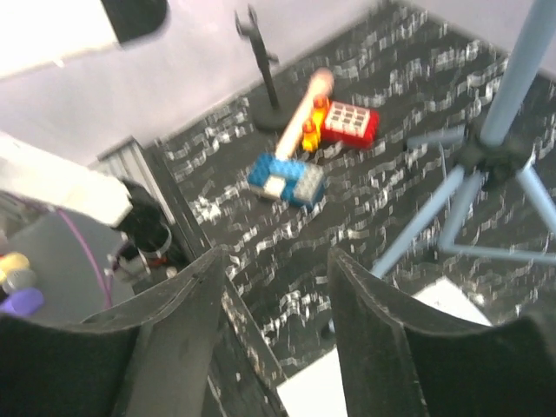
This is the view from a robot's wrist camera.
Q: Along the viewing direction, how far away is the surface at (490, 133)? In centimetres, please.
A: About 28.6 cm.
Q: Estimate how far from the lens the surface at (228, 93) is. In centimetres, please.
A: About 85.9 cm.
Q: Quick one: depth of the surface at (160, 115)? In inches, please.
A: About 31.8 in.
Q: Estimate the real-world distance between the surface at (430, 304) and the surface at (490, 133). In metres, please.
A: About 0.285 m.
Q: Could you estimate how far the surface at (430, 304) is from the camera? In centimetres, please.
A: About 48.6 cm.
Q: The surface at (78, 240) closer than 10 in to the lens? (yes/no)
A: No.
